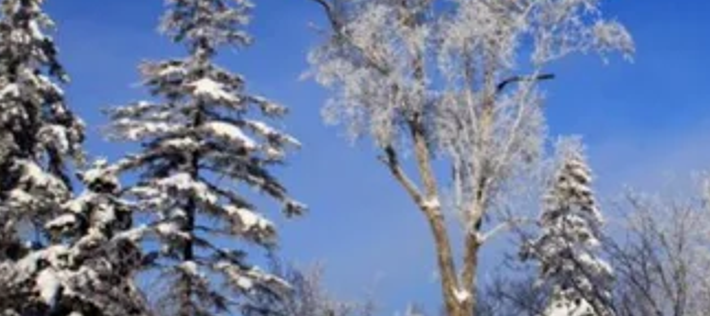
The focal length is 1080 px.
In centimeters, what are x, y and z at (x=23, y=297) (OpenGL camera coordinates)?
(-692, -292, -2352)

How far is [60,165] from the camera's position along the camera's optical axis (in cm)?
2562

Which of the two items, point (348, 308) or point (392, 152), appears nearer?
point (392, 152)

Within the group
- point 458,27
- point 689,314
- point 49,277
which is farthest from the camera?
point 49,277

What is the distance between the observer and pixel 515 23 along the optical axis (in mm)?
18486

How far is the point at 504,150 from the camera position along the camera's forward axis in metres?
18.0

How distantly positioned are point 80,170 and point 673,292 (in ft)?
57.7

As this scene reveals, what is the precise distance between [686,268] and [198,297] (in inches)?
524

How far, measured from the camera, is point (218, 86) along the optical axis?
79.9 ft

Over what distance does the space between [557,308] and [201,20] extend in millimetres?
10697

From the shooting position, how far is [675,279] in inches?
430

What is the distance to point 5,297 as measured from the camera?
74.2 ft

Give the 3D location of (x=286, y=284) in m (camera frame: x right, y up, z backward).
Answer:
(-0.88, -1.65, -14.32)

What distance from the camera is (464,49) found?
18.4 meters

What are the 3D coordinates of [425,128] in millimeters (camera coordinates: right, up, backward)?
(1246, 526, -19056)

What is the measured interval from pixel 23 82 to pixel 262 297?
7.54 metres

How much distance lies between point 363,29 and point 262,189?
7.14 metres

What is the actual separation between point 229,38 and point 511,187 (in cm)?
916

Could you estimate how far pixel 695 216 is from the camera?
11.9 metres

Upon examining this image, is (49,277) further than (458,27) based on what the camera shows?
Yes

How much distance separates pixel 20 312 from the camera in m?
23.6

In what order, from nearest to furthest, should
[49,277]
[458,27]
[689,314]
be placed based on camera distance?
1. [689,314]
2. [458,27]
3. [49,277]
